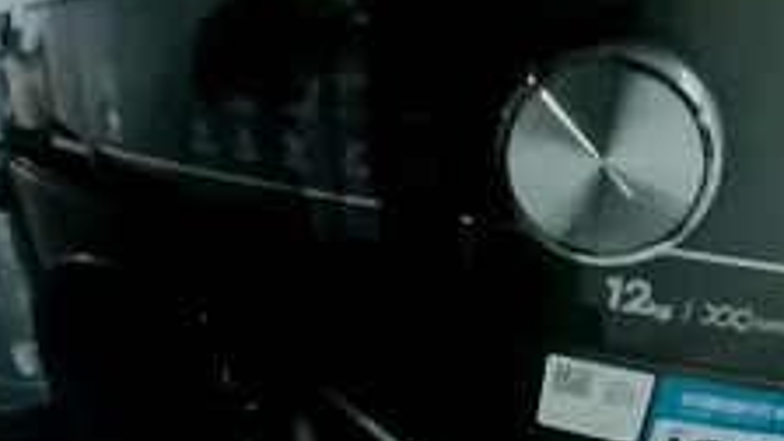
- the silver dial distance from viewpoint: 0.142 m.
